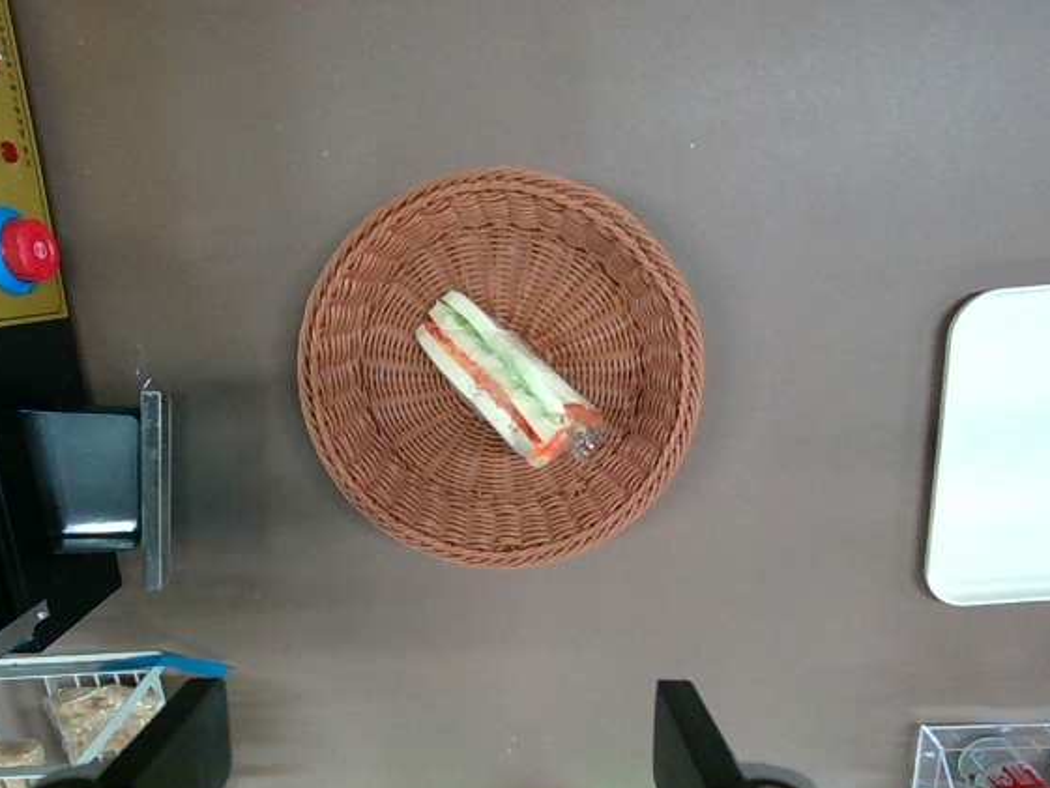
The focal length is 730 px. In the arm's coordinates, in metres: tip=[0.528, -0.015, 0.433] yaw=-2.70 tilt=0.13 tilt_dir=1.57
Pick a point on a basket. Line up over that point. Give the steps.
Basket: pixel (364, 448)
Going straight down, the gripper lands at: (507, 399)
Offset right in the picture: about -0.116 m
Offset up in the picture: about -0.055 m
Picture right, in the arm's axes = (cos(yaw), sin(yaw)) = (cos(-2.70), sin(-2.70)) = (-0.904, -0.427)
Picture up, in the arm's axes = (-sin(yaw), cos(yaw)) = (0.427, -0.904)
Move = offset right * picture right + offset up * picture up = -0.116 * (-0.904, -0.427) + (-0.055) * (0.427, -0.904) = (0.081, 0.099) m
New position = tip + move = (0.528, -0.015) + (0.081, 0.099) = (0.609, 0.084) m
Distance to move = sqrt(0.081^2 + 0.099^2) = 0.128 m
Lined up already (within 0.02 m)? 0.128 >= 0.02, so no
